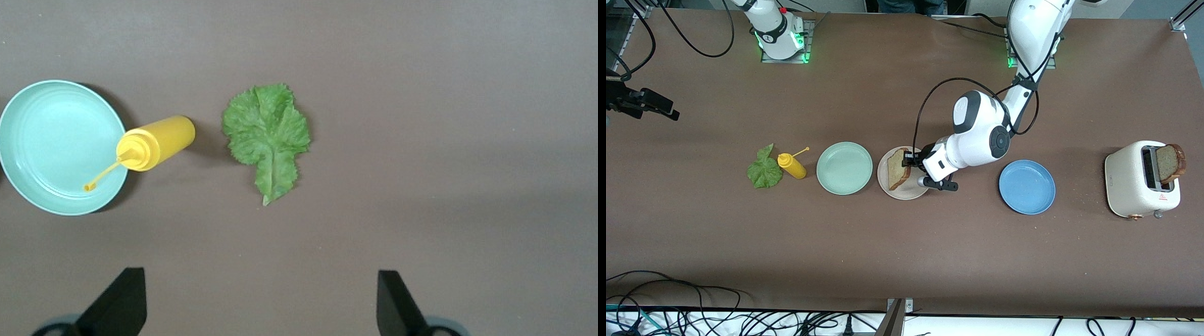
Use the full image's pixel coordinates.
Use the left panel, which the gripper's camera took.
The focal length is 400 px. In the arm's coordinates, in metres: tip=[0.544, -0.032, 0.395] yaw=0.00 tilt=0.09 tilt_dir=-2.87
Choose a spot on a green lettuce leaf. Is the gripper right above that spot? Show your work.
Green lettuce leaf: at (268, 134)
Spot straight below the gripper: (305, 140)
Error right in the picture ≈ -0.052 m
Error up in the picture ≈ 0.007 m
Picture right, in the arm's axes = (cos(yaw), sin(yaw)) = (cos(0.00), sin(0.00)) = (1.000, 0.000)
Picture up, in the arm's axes = (-sin(yaw), cos(yaw)) = (0.000, 1.000)
Move = error right × picture right + error up × picture up = -0.052 × (1.000, 0.000) + 0.007 × (0.000, 1.000) = (-0.052, 0.007) m
Target = tip + move = (0.544, -0.032) + (-0.052, 0.007) = (0.492, -0.025) m
Length of the move = √((-0.052)² + 0.007²) = 0.052 m
Lined up (within 0.02 m)? 0.052 ≥ 0.02, so no
